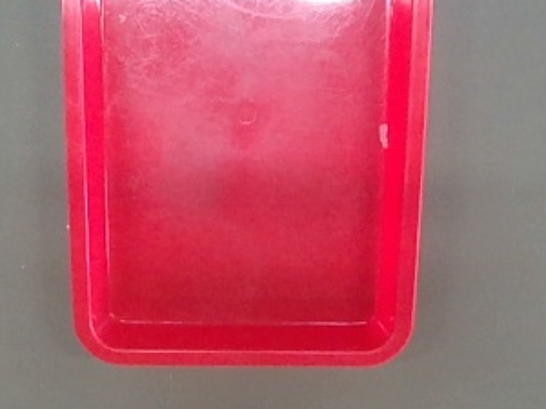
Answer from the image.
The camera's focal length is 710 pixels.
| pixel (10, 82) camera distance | 53.0 centimetres |
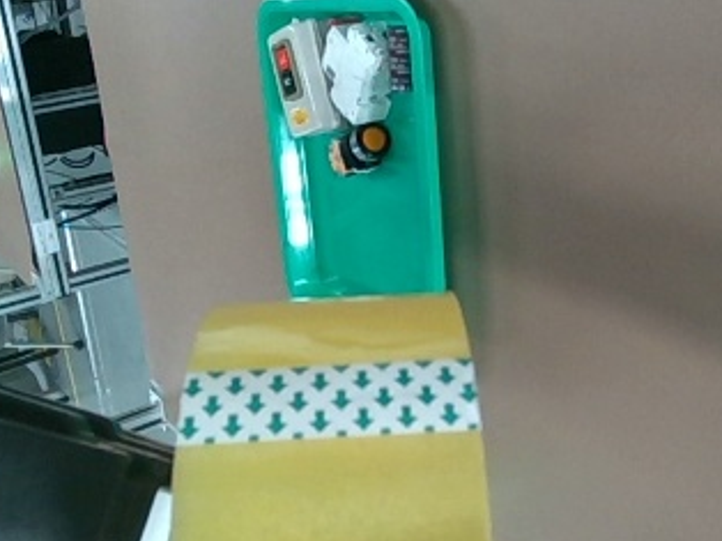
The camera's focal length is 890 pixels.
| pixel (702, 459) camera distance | 60.9 centimetres |
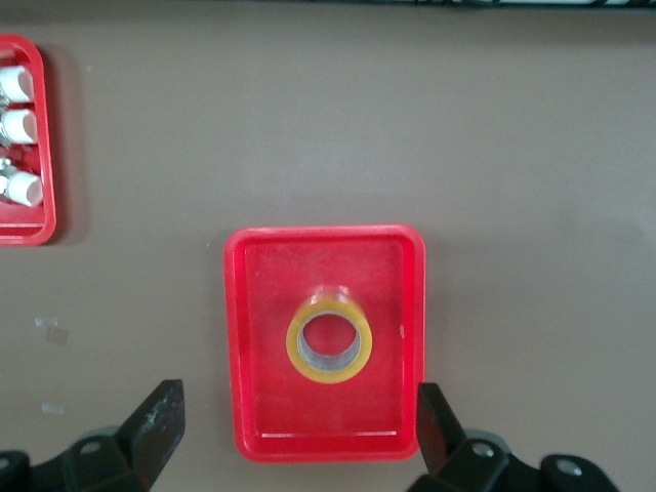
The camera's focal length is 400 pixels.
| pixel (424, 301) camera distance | 55.6 centimetres |
